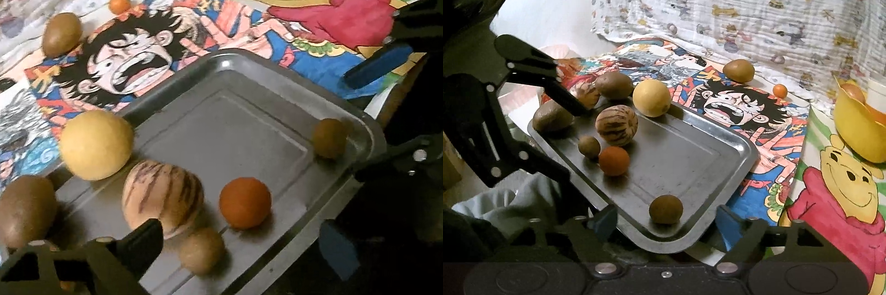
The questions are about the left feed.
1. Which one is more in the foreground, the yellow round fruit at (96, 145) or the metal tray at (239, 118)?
yellow round fruit
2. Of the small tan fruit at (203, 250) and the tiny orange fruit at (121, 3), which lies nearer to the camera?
small tan fruit
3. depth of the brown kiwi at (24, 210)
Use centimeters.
19
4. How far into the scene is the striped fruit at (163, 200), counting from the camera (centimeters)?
18
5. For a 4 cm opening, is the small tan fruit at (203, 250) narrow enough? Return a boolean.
True
